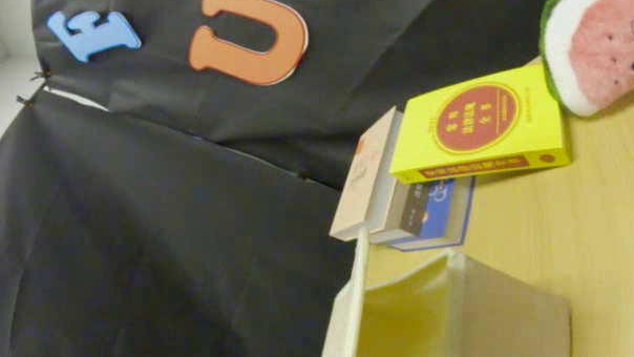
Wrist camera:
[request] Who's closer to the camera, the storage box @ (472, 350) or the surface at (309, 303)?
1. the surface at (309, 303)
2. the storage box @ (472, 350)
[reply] 2.
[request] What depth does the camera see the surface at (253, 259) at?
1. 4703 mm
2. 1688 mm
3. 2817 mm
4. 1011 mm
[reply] 4.
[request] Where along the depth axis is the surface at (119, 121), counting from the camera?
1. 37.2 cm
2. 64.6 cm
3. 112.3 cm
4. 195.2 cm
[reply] 3.
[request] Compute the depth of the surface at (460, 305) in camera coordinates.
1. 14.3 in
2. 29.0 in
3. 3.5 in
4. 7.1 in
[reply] 4.
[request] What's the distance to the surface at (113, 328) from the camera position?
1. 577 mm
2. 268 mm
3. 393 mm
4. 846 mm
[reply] 4.
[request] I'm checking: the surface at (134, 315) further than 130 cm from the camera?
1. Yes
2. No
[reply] 2.
